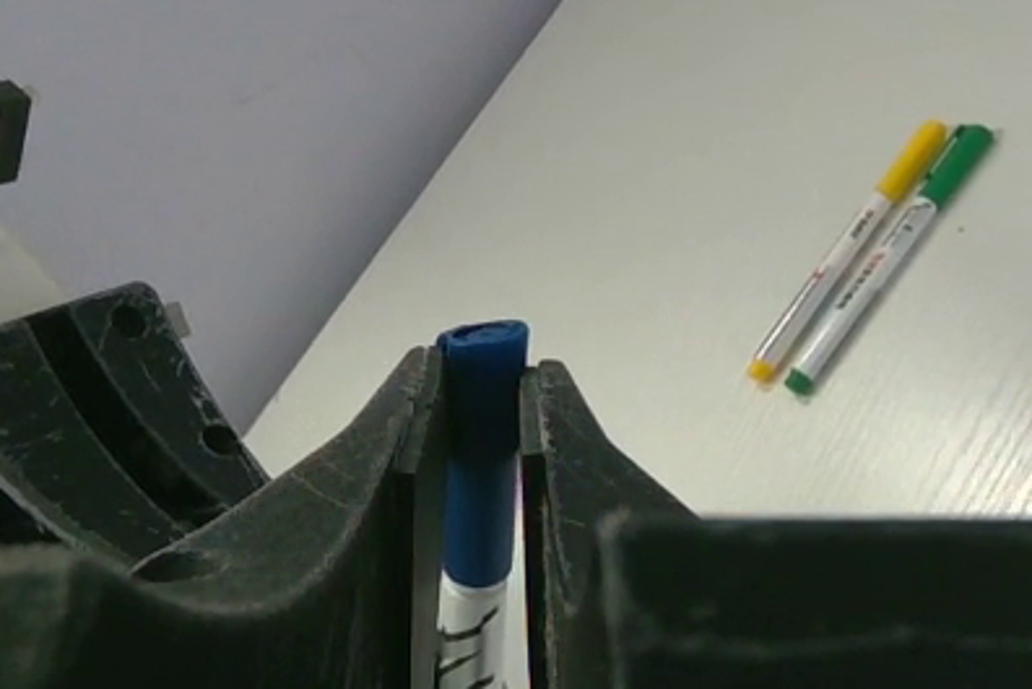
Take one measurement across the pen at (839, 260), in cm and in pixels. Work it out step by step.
Real size ≈ 14.1 cm
Edge pixels: (752, 378), (941, 123)
Size in pixels = sqrt((941 - 752)^2 + (378 - 123)^2) = 317 px
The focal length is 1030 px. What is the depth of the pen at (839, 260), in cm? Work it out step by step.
Depth = focal length * real size / size in pixels = 1030 * 14.1 / 317 = 45.8 cm
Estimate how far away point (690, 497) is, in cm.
43.0
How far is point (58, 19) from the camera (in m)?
0.710
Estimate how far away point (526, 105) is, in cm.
77.6
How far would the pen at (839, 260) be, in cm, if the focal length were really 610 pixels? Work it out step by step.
Depth = focal length * real size / size in pixels = 610 * 14.1 / 317 = 27.1 cm
